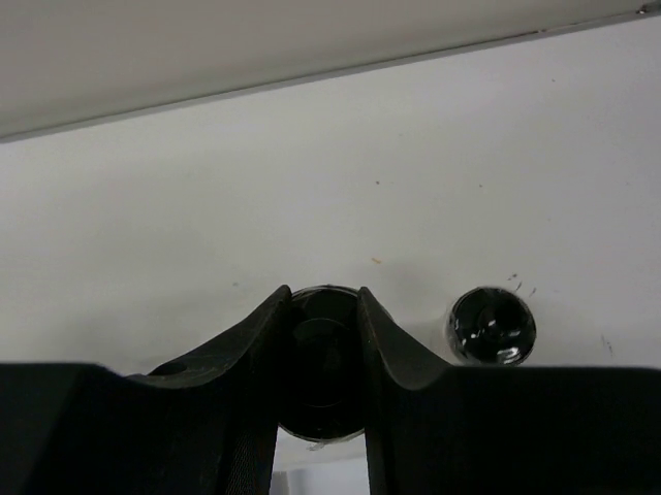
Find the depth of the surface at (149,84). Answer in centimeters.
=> 49.3
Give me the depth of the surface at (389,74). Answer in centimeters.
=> 49.7
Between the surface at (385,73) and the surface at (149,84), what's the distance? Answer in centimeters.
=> 29.1
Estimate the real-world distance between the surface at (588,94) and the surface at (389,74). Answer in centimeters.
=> 22.9
